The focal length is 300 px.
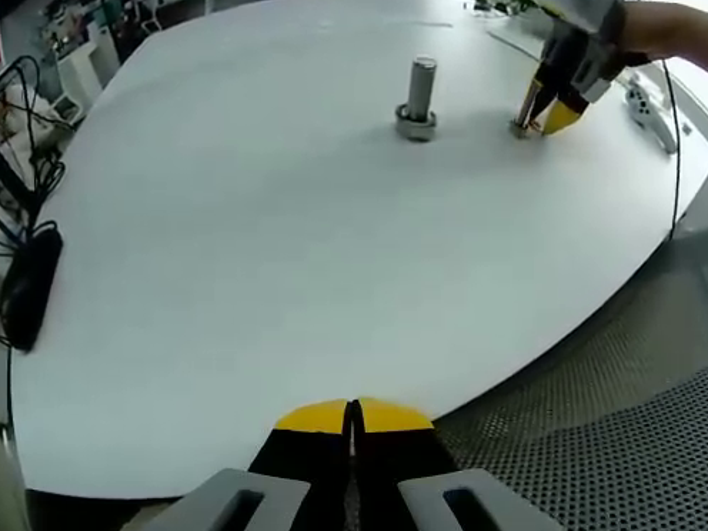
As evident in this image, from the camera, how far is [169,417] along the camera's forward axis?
0.127 m

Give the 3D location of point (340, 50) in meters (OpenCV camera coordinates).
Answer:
(-0.017, -0.304, 0.349)

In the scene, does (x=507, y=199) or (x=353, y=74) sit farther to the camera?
(x=353, y=74)

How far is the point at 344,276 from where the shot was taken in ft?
0.560

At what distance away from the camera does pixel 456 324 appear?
15.7cm

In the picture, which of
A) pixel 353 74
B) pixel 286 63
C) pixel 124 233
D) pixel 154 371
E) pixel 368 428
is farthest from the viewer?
pixel 286 63

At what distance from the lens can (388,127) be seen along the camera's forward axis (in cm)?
24.3

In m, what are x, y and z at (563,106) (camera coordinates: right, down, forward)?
(0.205, -0.154, 0.211)

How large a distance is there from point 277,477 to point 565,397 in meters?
0.163

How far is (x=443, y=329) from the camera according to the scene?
0.511 feet

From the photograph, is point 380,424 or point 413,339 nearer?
point 380,424

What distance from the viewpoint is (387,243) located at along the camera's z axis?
182 mm

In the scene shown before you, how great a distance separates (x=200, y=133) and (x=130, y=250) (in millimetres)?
137

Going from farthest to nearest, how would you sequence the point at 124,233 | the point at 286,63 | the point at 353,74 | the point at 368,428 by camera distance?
the point at 286,63, the point at 353,74, the point at 124,233, the point at 368,428

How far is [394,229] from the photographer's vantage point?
187mm

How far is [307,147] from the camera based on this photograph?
22.8cm

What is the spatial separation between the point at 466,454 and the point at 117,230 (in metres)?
0.285

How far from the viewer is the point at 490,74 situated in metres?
0.330

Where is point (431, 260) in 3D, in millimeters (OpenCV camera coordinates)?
(46, -3, 177)

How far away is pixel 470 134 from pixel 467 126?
14 millimetres

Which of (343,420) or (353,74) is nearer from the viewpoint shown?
(343,420)

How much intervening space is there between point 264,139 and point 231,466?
241 mm

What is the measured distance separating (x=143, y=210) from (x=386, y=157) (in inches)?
7.89
